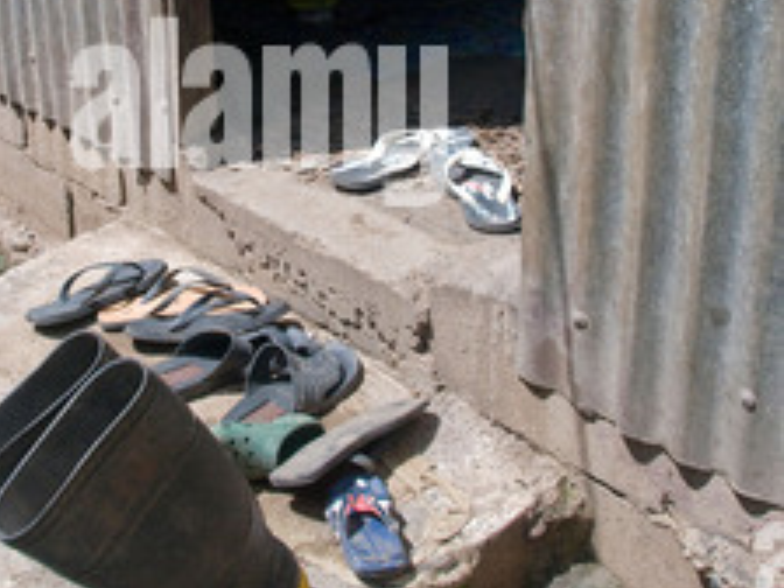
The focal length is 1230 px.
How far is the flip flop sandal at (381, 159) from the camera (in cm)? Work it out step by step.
Opposite edges: (330, 182), (429, 144)
True span ≈ 32.6 cm
Apparent span = √((429 - 330)² + (182 - 144)²) = 106 px
Depth = focal length · true span / apparent span = 1230 · 32.6 / 106 = 378.3 cm
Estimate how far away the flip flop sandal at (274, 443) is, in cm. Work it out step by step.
Opposite edges: (248, 477), (318, 420)
True span ≈ 21.3 cm
Apparent span = √((318 - 248)² + (477 - 420)²) = 90 px
Depth = focal length · true span / apparent span = 1230 · 21.3 / 90 = 291.1 cm
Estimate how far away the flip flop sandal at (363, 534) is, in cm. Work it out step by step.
Opposite edges: (344, 473), (394, 582)
True span ≈ 26.4 cm
Apparent span = √((394 - 344)² + (582 - 473)²) = 120 px
Depth = focal length · true span / apparent span = 1230 · 26.4 / 120 = 270.6 cm
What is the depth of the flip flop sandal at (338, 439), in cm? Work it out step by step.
Opposite edges: (273, 490), (417, 396)
True span ≈ 39.7 cm
Apparent span = √((417 - 273)² + (490 - 396)²) = 172 px
Depth = focal length · true span / apparent span = 1230 · 39.7 / 172 = 283.9 cm
